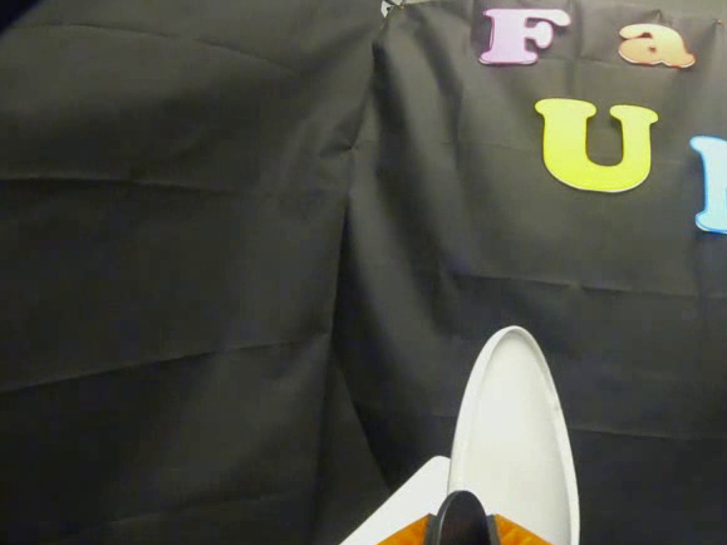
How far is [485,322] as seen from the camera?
37.94 inches

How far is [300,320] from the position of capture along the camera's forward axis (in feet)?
3.396

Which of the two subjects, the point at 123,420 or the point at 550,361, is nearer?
the point at 123,420

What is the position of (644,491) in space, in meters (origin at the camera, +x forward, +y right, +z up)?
(0.728, 0.703, -0.637)

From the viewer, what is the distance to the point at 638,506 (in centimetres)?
73.0

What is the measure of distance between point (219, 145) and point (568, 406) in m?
1.080

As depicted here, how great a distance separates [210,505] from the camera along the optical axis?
0.802 m

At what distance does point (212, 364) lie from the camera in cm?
86.2

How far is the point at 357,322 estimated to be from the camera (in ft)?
3.564

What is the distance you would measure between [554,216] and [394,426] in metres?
0.756

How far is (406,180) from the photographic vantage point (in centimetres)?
107.5

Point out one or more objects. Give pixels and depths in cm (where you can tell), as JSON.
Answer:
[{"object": "black cloth wall", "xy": [160, 318], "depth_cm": 78.5}, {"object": "white toilet lid", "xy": [519, 418]}]

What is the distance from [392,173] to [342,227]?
213 millimetres

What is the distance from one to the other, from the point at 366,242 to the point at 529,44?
84.4cm

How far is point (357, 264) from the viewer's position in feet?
3.582

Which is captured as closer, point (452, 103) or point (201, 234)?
point (201, 234)

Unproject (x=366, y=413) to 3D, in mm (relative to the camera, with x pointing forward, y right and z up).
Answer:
(1093, -6, -447)
